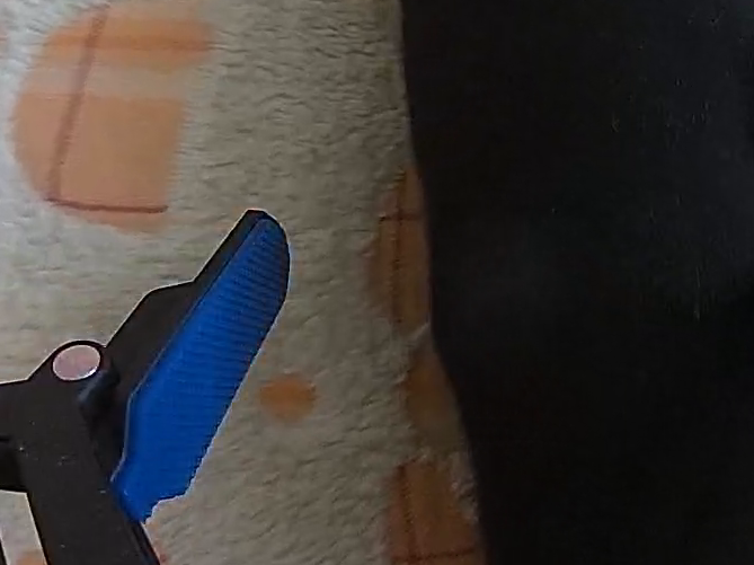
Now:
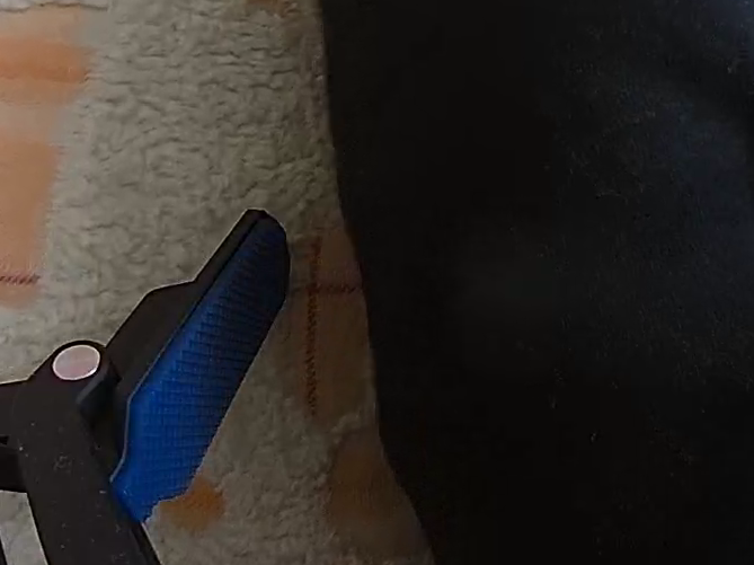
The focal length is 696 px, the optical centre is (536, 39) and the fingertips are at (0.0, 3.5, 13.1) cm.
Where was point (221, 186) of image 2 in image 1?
[323, 131]
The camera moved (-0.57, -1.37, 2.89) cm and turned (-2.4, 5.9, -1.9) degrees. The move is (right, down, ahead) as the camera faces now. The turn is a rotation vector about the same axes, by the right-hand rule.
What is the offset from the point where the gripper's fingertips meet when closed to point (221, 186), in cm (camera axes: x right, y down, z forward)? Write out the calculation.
Same point in image 1: (323, 131)
Lens distortion: too large to triangulate
Estimated depth ≈ 11.3 cm
Right of the camera ≈ -5.6 cm
Down from the camera ≈ 2.6 cm
Offset = (right, down, depth) - fingertips = (-5.6, 2.6, 11.3) - (0.0, 3.5, 13.1) = (-5.6, -0.9, -1.8) cm
Between the fingers? no
